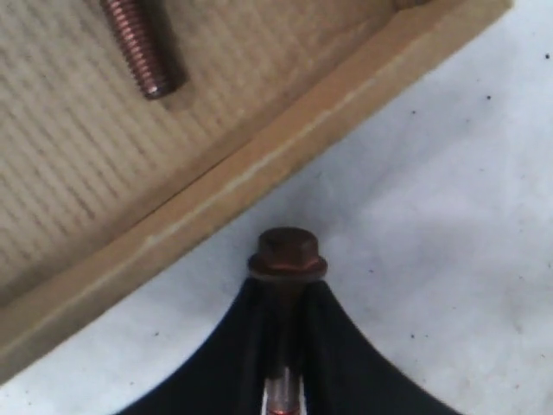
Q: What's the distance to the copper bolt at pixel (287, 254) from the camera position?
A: 10.6 cm
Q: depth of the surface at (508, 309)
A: 12.5 cm
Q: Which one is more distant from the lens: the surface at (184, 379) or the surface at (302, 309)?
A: the surface at (302, 309)
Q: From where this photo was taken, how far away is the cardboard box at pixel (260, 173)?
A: 7.7 cm
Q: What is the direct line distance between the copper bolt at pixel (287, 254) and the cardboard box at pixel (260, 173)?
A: 3.6 cm
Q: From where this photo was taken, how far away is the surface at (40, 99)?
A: 10.9 cm
